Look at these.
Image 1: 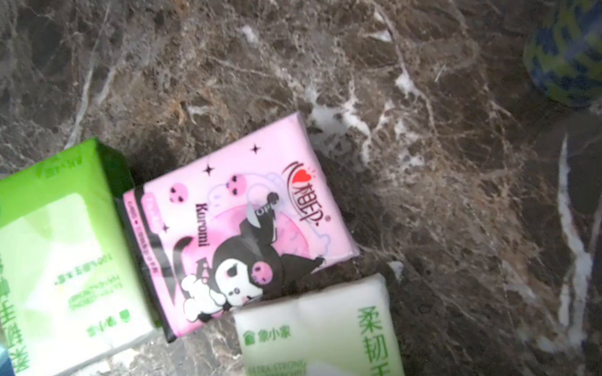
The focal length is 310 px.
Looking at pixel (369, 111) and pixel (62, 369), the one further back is pixel (369, 111).
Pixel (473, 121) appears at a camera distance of 13.5 cm.
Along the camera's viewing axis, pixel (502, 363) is 11.6 cm out.
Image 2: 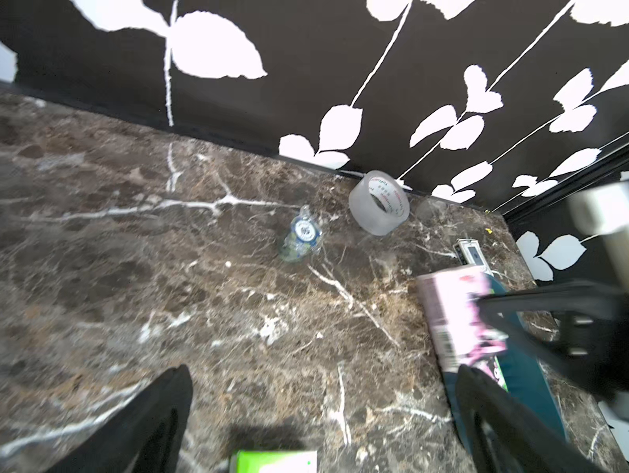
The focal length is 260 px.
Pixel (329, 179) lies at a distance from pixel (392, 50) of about 20.0 cm.
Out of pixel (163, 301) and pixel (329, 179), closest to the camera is pixel (163, 301).
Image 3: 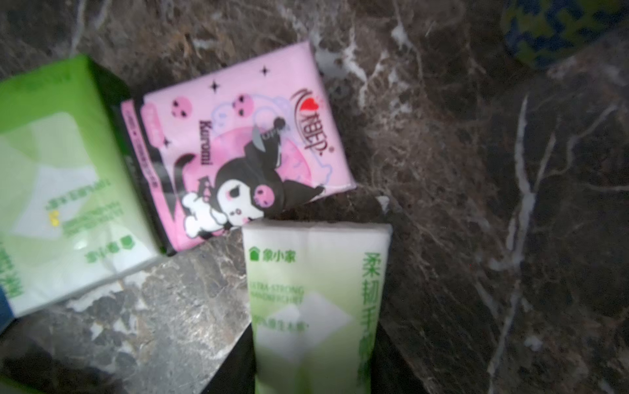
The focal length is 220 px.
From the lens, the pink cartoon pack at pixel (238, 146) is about 7.6 cm away.
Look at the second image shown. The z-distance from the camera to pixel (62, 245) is 25.4 cm.
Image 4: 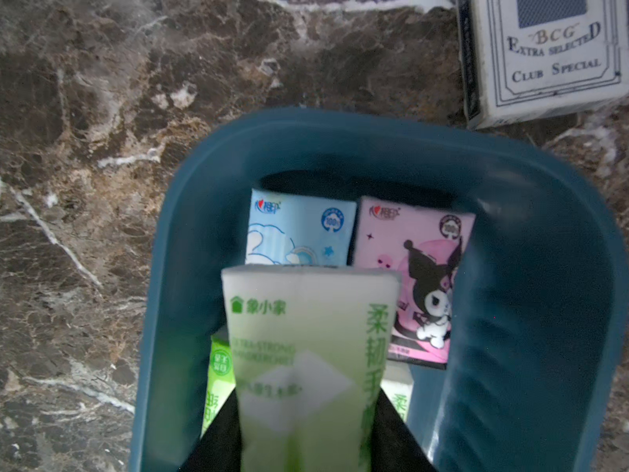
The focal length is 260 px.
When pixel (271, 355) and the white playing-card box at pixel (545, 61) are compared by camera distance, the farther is the white playing-card box at pixel (545, 61).
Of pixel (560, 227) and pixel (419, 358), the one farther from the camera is pixel (419, 358).
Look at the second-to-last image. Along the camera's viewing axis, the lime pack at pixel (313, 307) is 7.4 cm out.
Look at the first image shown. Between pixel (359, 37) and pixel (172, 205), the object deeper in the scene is pixel (359, 37).
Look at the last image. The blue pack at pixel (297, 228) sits 12.9 cm from the camera.
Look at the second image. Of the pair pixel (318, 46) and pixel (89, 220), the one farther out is pixel (318, 46).
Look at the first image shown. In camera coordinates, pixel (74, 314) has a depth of 10.3 cm.
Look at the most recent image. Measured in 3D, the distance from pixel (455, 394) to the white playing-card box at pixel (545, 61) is 16.8 cm.
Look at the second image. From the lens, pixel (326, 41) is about 31.8 cm away.
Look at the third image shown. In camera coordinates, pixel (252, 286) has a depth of 7.5 cm.
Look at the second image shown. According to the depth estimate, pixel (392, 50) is 33.5 cm from the camera.
